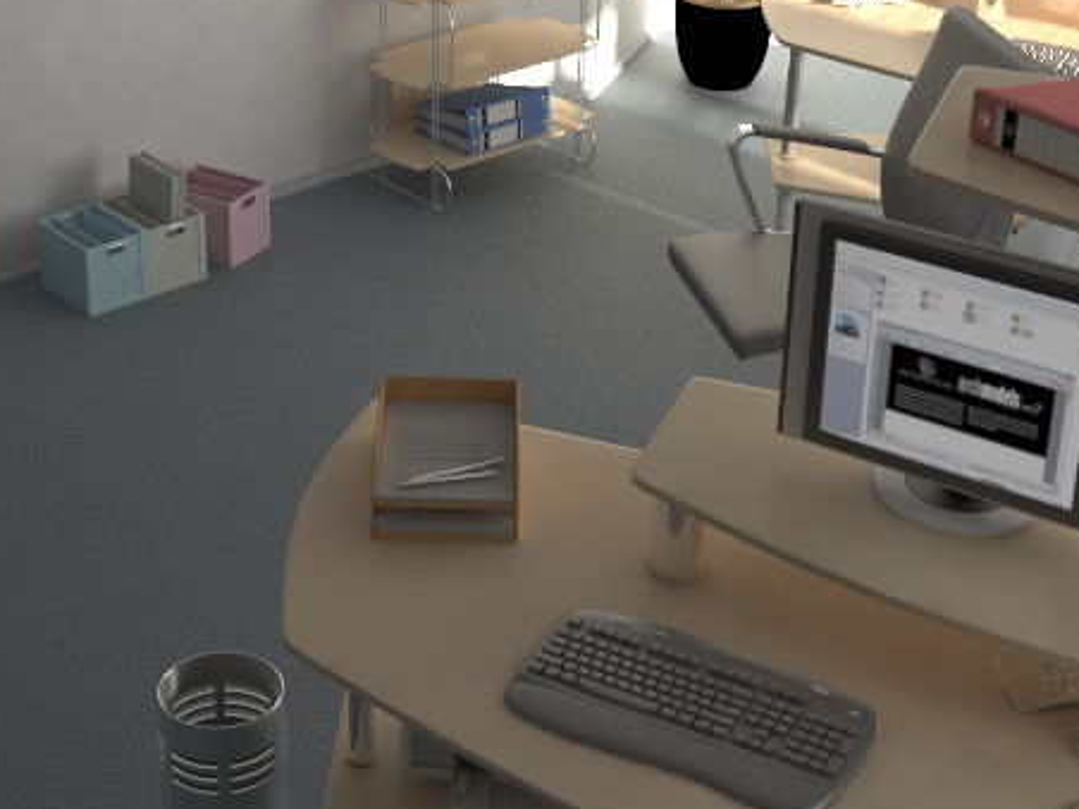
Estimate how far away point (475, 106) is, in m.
6.292
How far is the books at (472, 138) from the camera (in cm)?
635.6
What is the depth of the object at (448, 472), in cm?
326.7
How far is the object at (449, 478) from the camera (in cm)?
324.5
